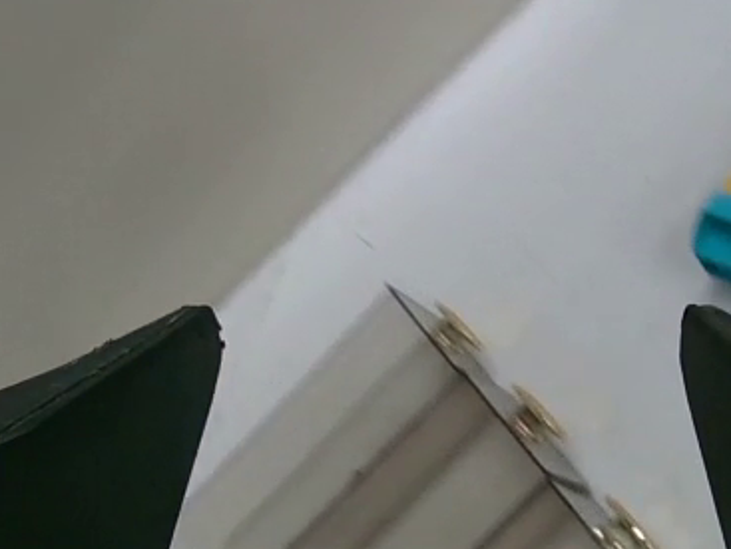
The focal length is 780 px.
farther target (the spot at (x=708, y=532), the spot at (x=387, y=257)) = The spot at (x=387, y=257).
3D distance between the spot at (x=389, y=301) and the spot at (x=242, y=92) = 7.0 inches.
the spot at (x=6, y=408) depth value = 4.0 inches.
